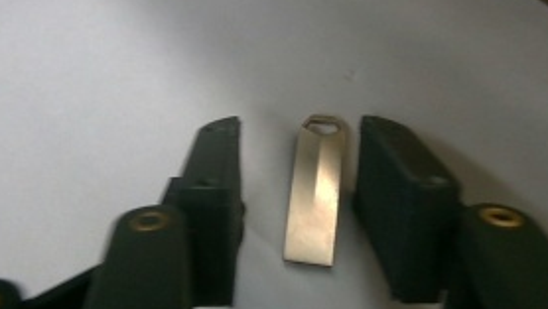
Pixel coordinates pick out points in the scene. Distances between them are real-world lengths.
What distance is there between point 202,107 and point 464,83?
0.072m

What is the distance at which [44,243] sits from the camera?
11.3cm

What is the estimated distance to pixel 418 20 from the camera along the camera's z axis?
12.3cm

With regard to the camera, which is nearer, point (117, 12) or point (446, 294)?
point (446, 294)

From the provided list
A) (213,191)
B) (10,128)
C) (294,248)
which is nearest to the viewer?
(213,191)

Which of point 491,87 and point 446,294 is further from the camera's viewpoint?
point 491,87

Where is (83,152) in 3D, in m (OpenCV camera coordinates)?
(-0.054, -0.001, 0.121)

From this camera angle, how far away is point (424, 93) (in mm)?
116

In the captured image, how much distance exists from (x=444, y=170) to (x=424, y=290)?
0.022m

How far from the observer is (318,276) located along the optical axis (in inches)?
4.06

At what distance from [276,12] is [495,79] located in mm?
64

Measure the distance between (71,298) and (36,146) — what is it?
0.072 meters

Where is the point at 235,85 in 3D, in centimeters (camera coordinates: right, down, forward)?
(-1.1, -2.0, 12.2)

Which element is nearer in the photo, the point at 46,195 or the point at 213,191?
the point at 213,191

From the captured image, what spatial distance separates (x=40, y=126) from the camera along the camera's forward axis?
0.125 meters

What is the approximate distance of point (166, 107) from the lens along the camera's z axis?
0.123 meters

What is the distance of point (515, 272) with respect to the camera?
6.0cm

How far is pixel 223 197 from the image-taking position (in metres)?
0.073

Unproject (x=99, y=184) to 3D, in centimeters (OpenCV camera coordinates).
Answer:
(-4.8, 0.8, 11.7)

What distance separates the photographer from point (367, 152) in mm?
92

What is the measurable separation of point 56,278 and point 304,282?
0.064 meters

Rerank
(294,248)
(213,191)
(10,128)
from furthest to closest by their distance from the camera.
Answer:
(10,128)
(294,248)
(213,191)
